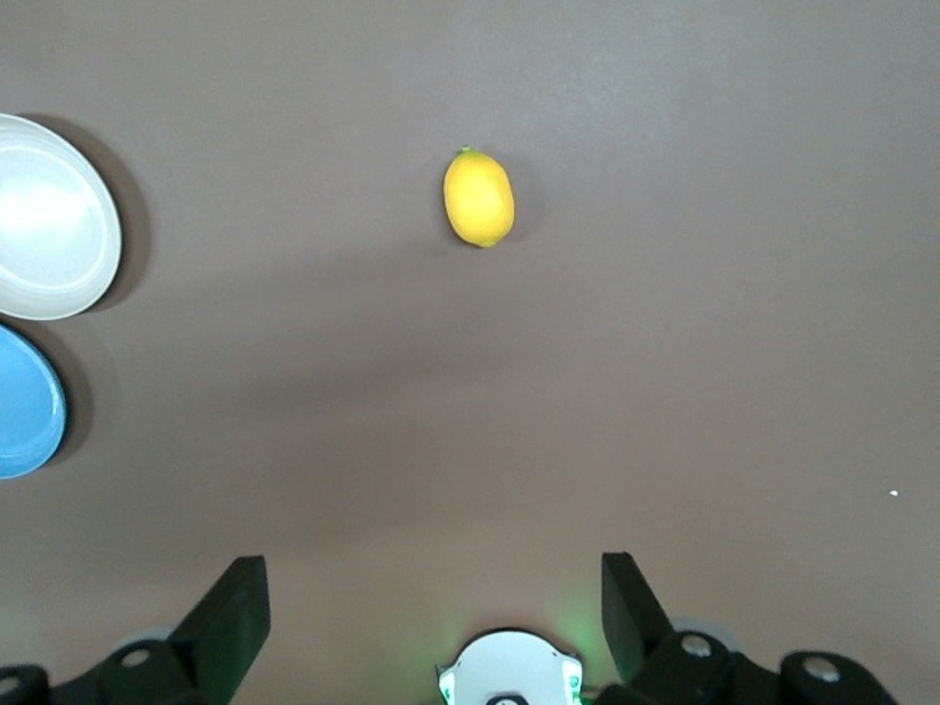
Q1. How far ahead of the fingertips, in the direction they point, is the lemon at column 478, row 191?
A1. 13.9 in

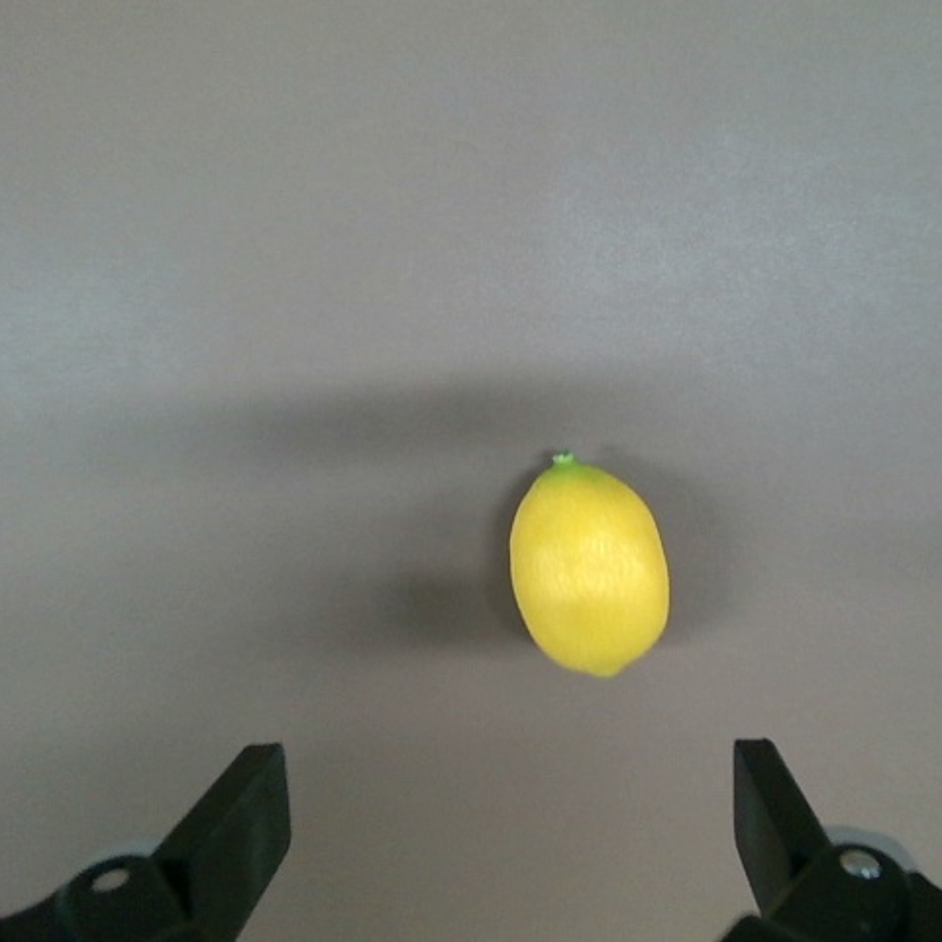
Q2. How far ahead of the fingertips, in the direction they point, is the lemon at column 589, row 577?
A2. 4.3 in

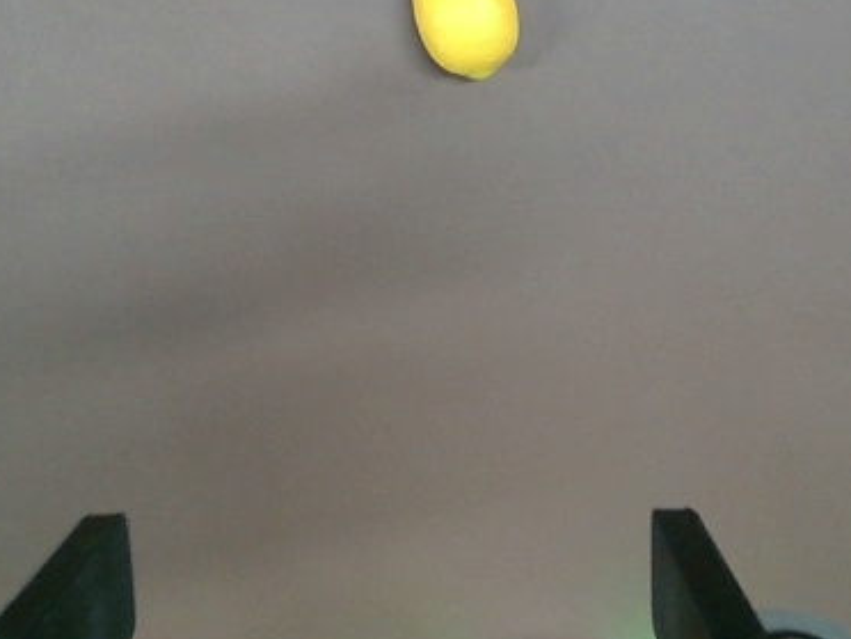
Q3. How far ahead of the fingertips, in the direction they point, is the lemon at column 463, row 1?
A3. 14.9 in

